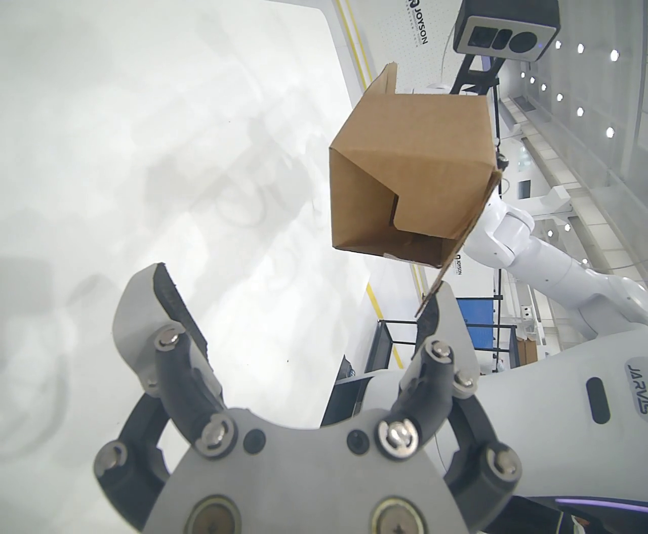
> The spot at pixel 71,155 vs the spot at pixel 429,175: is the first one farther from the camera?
Yes
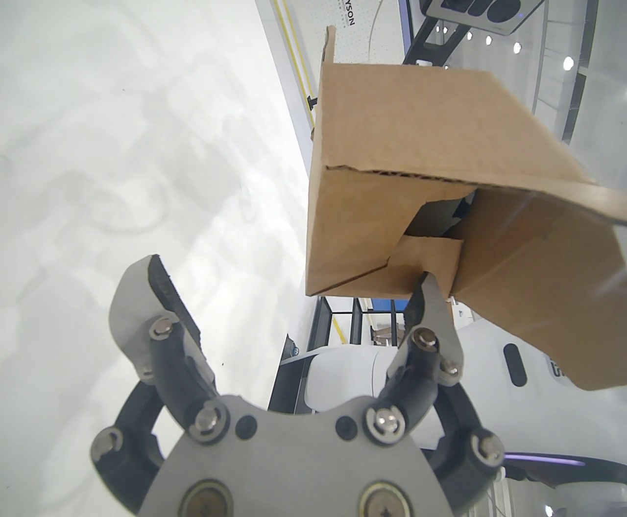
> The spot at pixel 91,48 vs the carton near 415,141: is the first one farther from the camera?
Yes
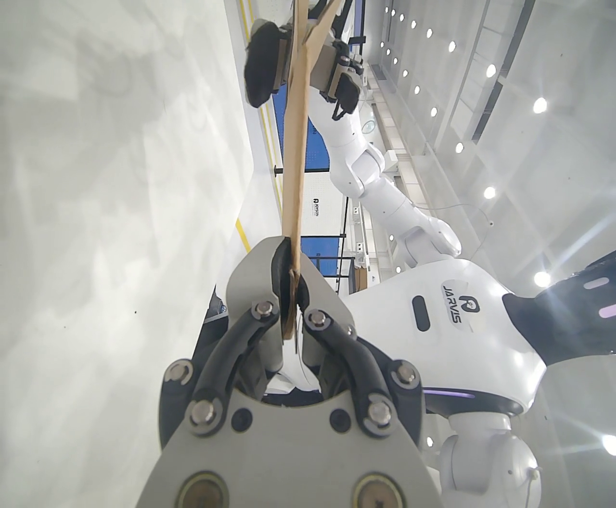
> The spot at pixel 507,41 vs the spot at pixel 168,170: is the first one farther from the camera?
Yes
